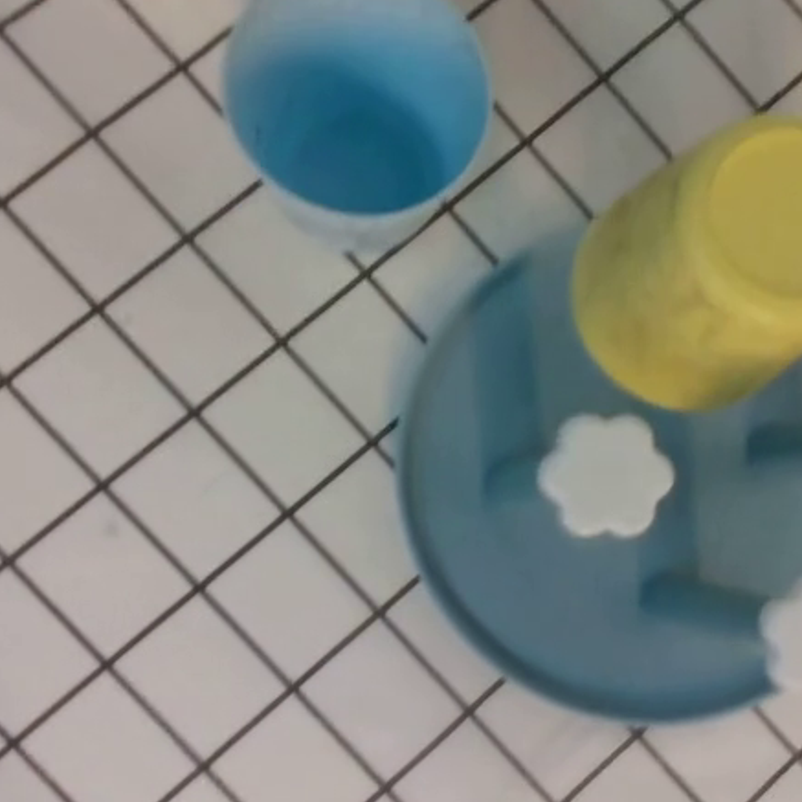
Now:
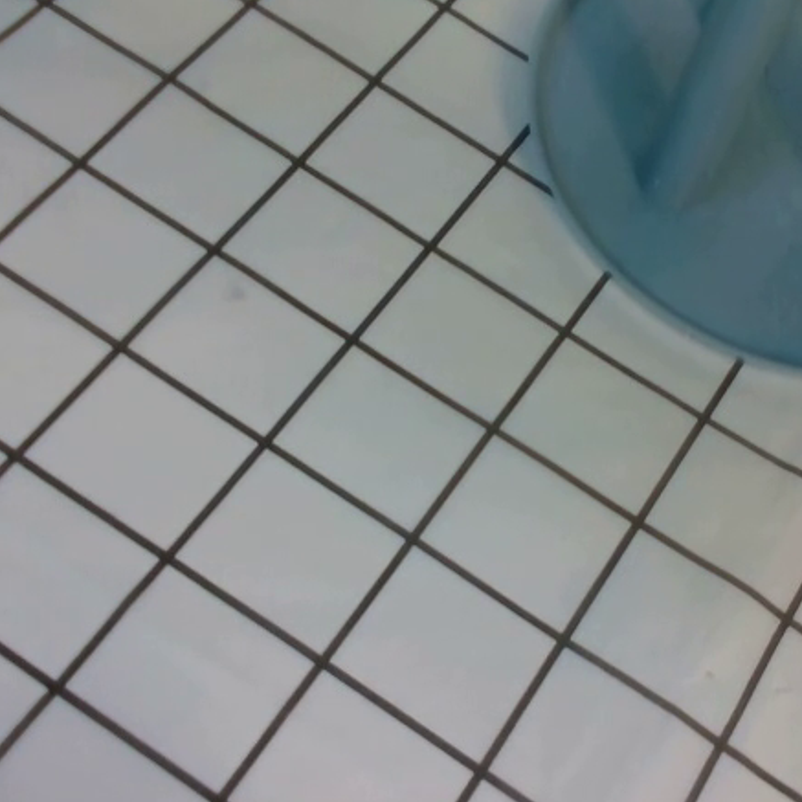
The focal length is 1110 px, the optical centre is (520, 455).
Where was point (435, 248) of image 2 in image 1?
[291, 516]
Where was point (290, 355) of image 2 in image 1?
[145, 593]
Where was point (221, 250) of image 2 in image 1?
[107, 487]
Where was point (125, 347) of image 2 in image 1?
[12, 562]
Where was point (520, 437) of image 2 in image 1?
[312, 699]
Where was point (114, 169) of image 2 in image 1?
[36, 390]
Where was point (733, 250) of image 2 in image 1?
[544, 565]
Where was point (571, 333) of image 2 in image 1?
[384, 615]
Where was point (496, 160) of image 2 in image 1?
[367, 440]
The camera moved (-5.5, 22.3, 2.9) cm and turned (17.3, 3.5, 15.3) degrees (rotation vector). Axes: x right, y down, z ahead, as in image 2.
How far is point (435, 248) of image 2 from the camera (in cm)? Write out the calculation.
Match in image 1: (291, 516)
Lens distortion: small
With the camera's turn undone = (291, 516) rotated by (-17.3, -3.5, -15.3) degrees = (274, 944)
Parallax in y = 944 − 248 = 696 px
Pixels from centre = 944 − 455 = 489 px
Depth = (focal length × move down − pixels from centre × move ahead) ÷ parallax = (1110 × 22.3 − 489 × 2.9) ÷ 696 = (24753 − 1418.1) ÷ 696 = 23334.9 ÷ 696 = 33.5 cm
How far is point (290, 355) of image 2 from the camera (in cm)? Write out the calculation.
Match in image 1: (145, 593)
Lens distortion: small
With the camera's turn undone = (145, 593) rotated by (-17.3, -3.5, -15.3) degrees = (129, 1084)
Parallax in y = 1084 − 355 = 729 px
Pixels from centre = 1084 − 455 = 629 px
Depth = (focal length × move down − pixels from centre × move ahead) ÷ parallax = (1110 × 22.3 − 629 × 2.9) ÷ 729 = (24753 − 1824.1) ÷ 729 = 22928.9 ÷ 729 = 31.5 cm
